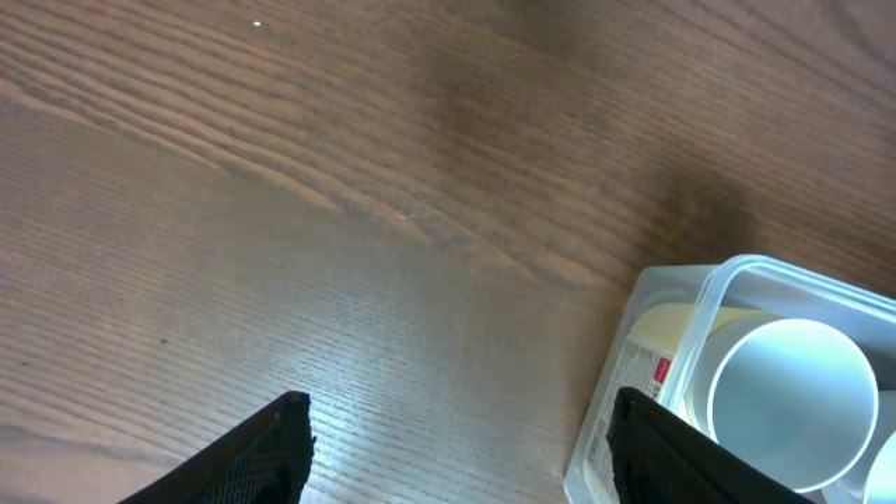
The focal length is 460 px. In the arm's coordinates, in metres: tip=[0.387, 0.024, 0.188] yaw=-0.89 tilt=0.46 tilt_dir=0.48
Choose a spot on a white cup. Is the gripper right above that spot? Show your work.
White cup: at (781, 389)
Spot straight below the gripper: (419, 303)
Offset right in the picture ≈ 0.186 m
Offset up in the picture ≈ -0.037 m
Picture right, in the arm's axes = (cos(yaw), sin(yaw)) = (cos(-0.89), sin(-0.89)) = (0.629, -0.777)
Picture up, in the arm's axes = (-sin(yaw), cos(yaw)) = (0.777, 0.629)
Move = offset right · picture right + offset up · picture up = 0.186 · (0.629, -0.777) + (-0.037) · (0.777, 0.629) = (0.088, -0.168) m
New position = tip + move = (0.387, 0.024) + (0.088, -0.168) = (0.475, -0.144) m
Length of the move = √(0.088² + (-0.168)²) = 0.190 m
Lined up (within 0.02 m)? 0.190 ≥ 0.02, so no
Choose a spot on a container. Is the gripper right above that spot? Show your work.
Container: at (689, 298)
Spot straight below the gripper: (419, 303)
Offset right in the picture ≈ 0.130 m
Offset up in the picture ≈ 0.012 m
Picture right, in the arm's axes = (cos(yaw), sin(yaw)) = (cos(-0.89), sin(-0.89)) = (0.629, -0.777)
Picture up, in the arm's axes = (-sin(yaw), cos(yaw)) = (0.777, 0.629)
Move = offset right · picture right + offset up · picture up = 0.130 · (0.629, -0.777) + 0.012 · (0.777, 0.629) = (0.091, -0.093) m
New position = tip + move = (0.387, 0.024) + (0.091, -0.093) = (0.478, -0.069) m
Length of the move = √(0.091² + (-0.093)²) = 0.130 m
Lined up (within 0.02 m)? 0.130 ≥ 0.02, so no
